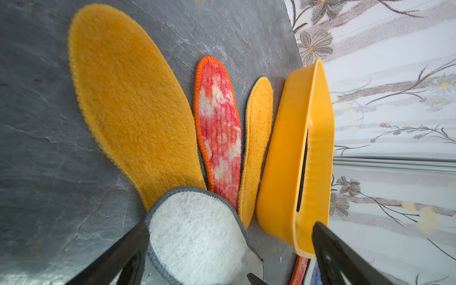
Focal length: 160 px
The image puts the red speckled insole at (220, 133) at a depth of one hundred ninety-one millimetres.
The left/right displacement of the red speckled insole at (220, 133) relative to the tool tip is fourteen millimetres to the left.
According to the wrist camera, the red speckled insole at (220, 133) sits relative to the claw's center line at nine millimetres up.
